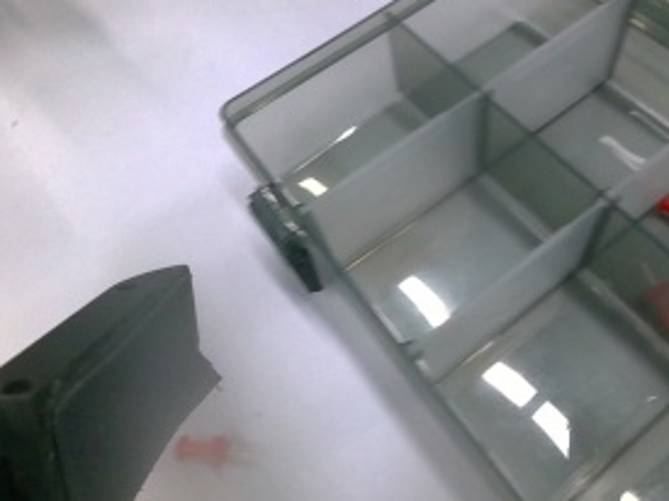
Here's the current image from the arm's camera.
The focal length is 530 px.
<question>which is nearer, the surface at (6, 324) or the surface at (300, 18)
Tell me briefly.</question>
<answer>The surface at (6, 324) is the nearer one.</answer>
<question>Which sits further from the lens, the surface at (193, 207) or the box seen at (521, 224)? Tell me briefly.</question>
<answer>My answer is the surface at (193, 207).</answer>
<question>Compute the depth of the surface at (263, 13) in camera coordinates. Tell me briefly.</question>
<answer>It's roughly 9.7 in from the lens.</answer>
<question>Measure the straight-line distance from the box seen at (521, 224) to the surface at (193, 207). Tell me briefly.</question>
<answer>I'd say 4.7 in.</answer>
